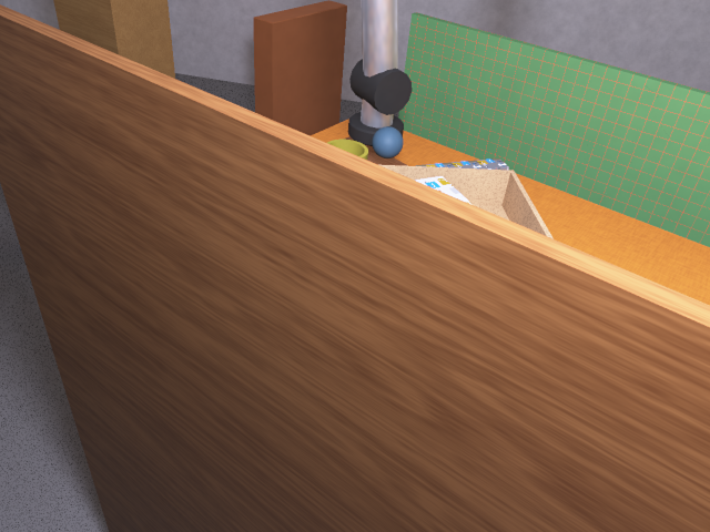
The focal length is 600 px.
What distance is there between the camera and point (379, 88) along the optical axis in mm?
1248

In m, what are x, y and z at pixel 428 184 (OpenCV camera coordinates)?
(0.131, -0.145, 1.064)

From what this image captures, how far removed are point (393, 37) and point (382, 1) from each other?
78mm

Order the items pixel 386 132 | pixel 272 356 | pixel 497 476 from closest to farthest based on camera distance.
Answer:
1. pixel 497 476
2. pixel 272 356
3. pixel 386 132

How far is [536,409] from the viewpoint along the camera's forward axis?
1.350 feet

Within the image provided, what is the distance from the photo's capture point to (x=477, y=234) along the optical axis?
1.238 ft

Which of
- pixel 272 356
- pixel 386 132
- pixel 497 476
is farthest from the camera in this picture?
pixel 386 132

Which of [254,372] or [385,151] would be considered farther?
[385,151]

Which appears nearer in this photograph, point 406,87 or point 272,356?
point 272,356

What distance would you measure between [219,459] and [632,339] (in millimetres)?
607

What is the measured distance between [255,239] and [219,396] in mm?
267

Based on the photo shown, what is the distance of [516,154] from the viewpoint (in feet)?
4.868

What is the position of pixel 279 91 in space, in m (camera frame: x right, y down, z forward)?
(-0.359, -0.825, 2.832)

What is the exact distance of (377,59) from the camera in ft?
4.047

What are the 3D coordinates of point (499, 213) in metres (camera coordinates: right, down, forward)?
(0.275, -0.100, 1.139)

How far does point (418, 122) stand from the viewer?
161.9 cm

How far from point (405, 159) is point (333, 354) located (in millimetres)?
836

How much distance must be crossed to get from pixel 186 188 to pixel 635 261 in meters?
0.815

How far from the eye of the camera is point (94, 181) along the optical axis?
666mm

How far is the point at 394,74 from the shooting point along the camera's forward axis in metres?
1.247

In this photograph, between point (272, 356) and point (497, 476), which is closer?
point (497, 476)

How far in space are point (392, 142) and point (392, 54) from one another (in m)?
0.179

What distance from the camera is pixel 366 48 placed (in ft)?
4.042
